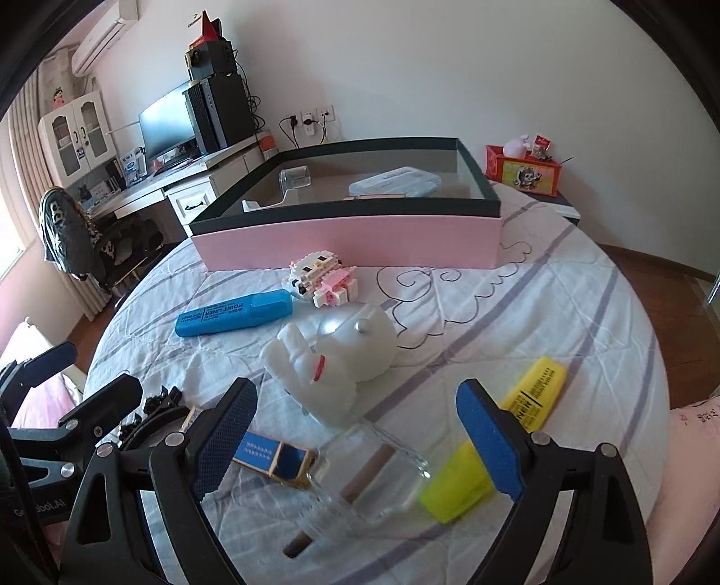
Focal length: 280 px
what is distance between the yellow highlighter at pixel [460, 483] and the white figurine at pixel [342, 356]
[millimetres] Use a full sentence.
Measured point to point, the yellow highlighter at pixel [460, 483] and the white figurine at pixel [342, 356] are 77 millimetres apart.

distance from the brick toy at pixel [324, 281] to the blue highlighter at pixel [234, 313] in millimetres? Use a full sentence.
The real-world distance between the brick toy at pixel [324, 281] and the blue highlighter at pixel [234, 313] is approximately 71 millimetres.

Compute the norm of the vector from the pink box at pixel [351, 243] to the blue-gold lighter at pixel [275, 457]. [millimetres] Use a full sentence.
Between the pink box at pixel [351, 243] and the blue-gold lighter at pixel [275, 457], the distance is 163 millimetres.

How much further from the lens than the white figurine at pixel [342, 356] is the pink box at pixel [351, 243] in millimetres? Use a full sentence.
The additional distance from the camera to the pink box at pixel [351, 243], beyond the white figurine at pixel [342, 356], is 93 millimetres.

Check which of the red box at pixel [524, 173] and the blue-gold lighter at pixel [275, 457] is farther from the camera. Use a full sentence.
Measured from the camera, the farther of the red box at pixel [524, 173] and the blue-gold lighter at pixel [275, 457] is the red box.

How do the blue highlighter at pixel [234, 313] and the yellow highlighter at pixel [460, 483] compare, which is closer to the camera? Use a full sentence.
Weighing the blue highlighter at pixel [234, 313] against the yellow highlighter at pixel [460, 483] for camera distance, the nearer is the yellow highlighter.

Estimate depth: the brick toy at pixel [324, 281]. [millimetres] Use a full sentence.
The camera depth at the brick toy at pixel [324, 281] is 191 millimetres.

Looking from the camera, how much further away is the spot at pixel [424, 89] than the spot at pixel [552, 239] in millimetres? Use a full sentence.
The spot at pixel [424, 89] sits deeper in the scene than the spot at pixel [552, 239], by 729 millimetres.

